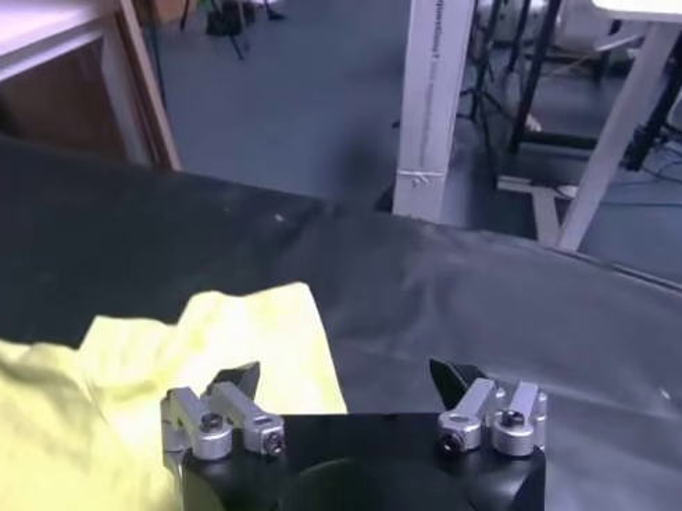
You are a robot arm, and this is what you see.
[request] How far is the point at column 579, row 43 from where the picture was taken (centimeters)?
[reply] Around 300.8 cm.
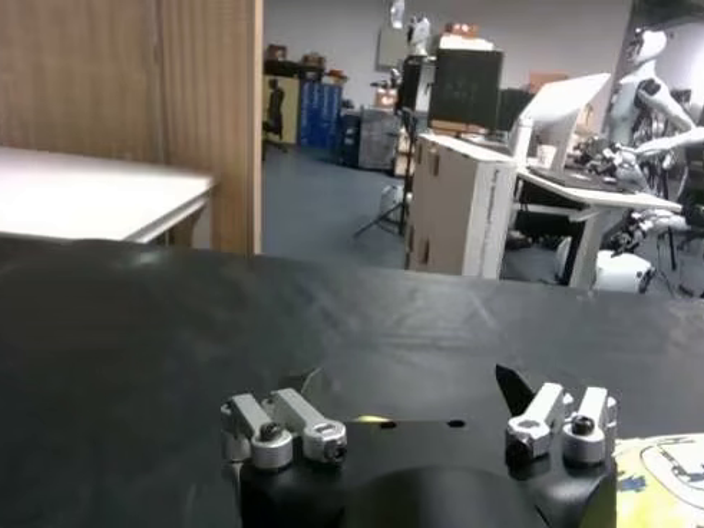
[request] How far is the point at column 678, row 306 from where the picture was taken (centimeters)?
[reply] Around 59.2 cm.
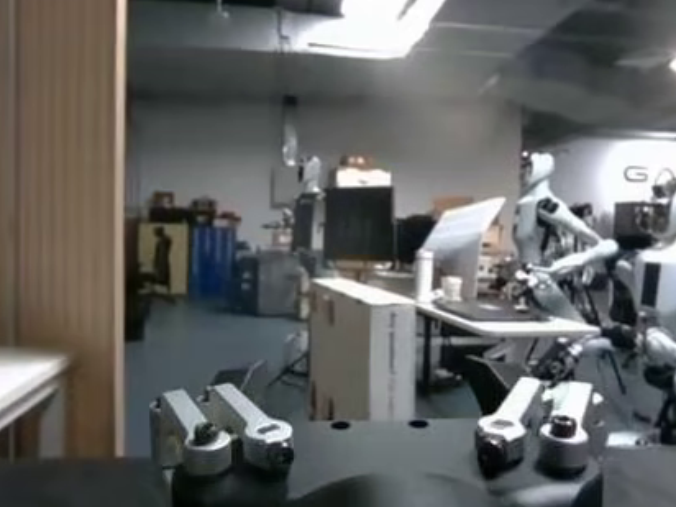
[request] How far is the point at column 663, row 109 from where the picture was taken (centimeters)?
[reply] Around 632.3 cm.
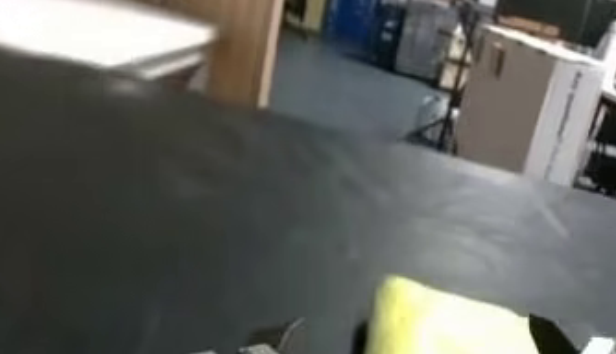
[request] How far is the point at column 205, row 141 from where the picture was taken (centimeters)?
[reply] Around 49.9 cm.
